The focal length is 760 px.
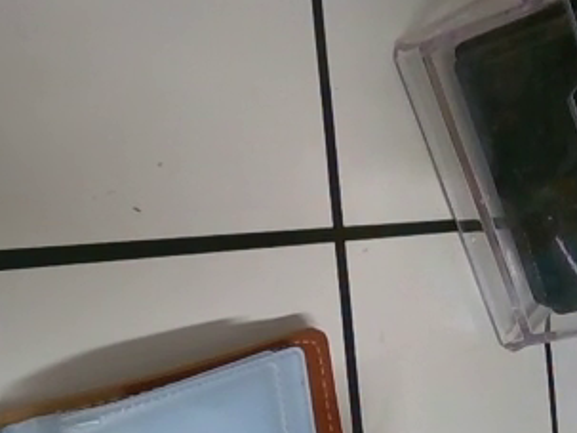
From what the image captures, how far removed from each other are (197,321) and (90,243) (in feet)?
0.102

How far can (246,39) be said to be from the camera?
7.45 inches

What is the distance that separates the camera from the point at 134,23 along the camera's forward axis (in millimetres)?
168

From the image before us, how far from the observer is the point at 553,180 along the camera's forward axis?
223 mm

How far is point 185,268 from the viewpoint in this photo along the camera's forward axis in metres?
0.170

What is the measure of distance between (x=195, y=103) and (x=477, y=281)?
11.5 centimetres

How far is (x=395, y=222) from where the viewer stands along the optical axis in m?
0.219

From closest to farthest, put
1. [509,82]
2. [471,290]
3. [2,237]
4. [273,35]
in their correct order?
1. [2,237]
2. [273,35]
3. [509,82]
4. [471,290]

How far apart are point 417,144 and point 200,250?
0.086m

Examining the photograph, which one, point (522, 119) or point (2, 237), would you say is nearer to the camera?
point (2, 237)

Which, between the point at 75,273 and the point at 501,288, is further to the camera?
the point at 501,288

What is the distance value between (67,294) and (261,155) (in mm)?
62

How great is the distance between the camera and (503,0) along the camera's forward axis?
0.234 metres

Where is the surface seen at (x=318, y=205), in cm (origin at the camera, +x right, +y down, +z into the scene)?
(0.8, -0.3, 19.9)

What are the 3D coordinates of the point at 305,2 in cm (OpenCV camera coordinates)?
(0.4, -5.6, 20.4)

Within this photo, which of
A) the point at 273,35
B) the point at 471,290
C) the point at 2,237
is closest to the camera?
the point at 2,237

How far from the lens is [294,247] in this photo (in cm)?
19.2

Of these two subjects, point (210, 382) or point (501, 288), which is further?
point (501, 288)

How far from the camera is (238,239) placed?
0.181m

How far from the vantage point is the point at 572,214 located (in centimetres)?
22.5

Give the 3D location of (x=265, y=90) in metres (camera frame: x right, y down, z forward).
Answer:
(-0.006, -0.031, 0.191)

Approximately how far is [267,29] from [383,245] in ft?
0.221
